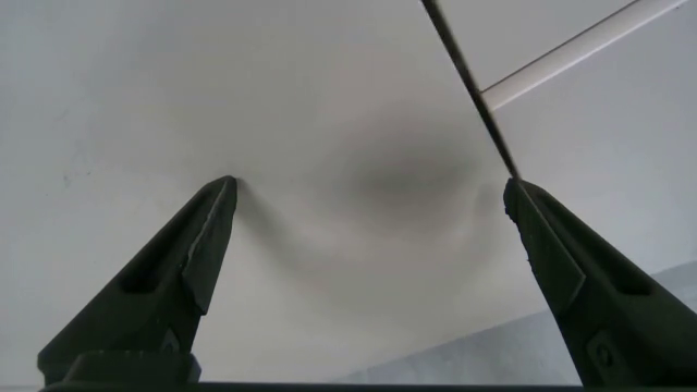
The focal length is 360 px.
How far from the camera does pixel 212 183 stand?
0.14 metres

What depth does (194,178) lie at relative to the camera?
5.59 inches
